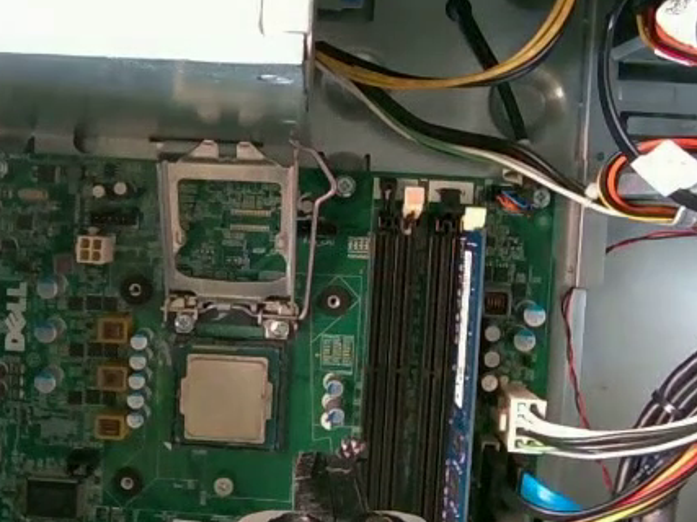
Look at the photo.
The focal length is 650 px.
How far from pixel x=98, y=415 is the cpu at x=224, y=398? A rough figure will do.
Answer: 2 in
How far from pixel x=438, y=150 is pixel x=359, y=374?
A) 2 in
B) 4 in
Answer: B
How far from pixel x=216, y=160 is pixel x=563, y=222?
A) 9 in
B) 5 in
C) 3 in
D) 15 in
Answer: B
How far from pixel x=167, y=362 is pixel x=495, y=415?
A) 5 in
B) 3 in
Answer: A
Depth of pixel x=495, y=415 from the viewer?
A) 9 in
B) 6 in
C) 15 in
D) 4 in
Answer: A
Which is further into the scene, pixel x=359, y=374 or pixel x=216, y=160?
A) pixel x=359, y=374
B) pixel x=216, y=160
Answer: A
How far from the camera would you say pixel x=563, y=222 is?
A) 10 in
B) 6 in
C) 26 in
D) 16 in
Answer: A
Distance of the cpu at x=224, y=398 from the lens?
A) 5 in
B) 9 in
Answer: B
